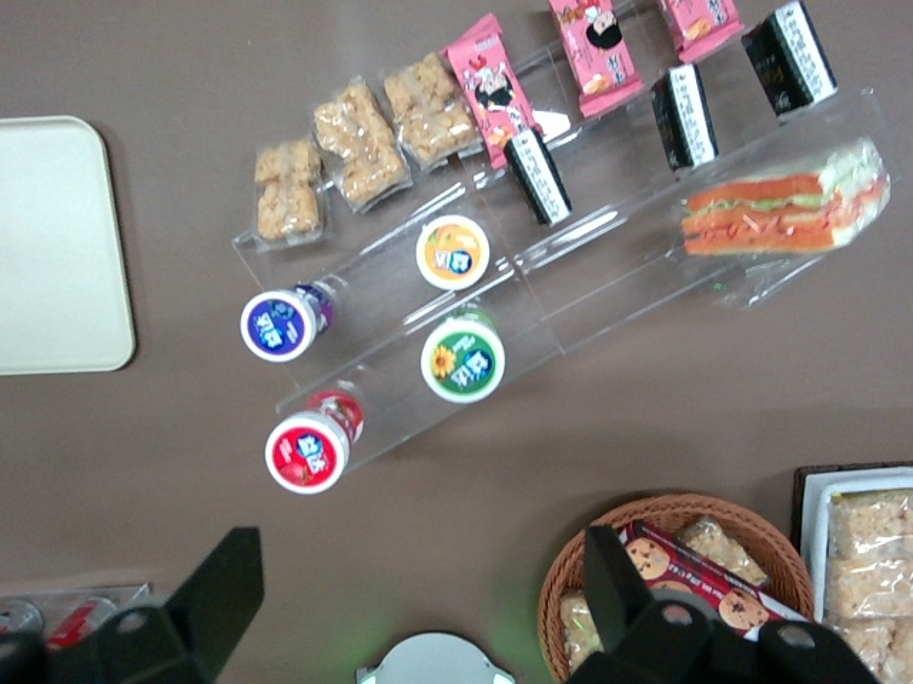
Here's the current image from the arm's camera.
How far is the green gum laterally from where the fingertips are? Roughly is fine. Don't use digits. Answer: Right by one centimetre.
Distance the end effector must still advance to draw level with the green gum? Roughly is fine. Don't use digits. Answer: Twenty-one centimetres.
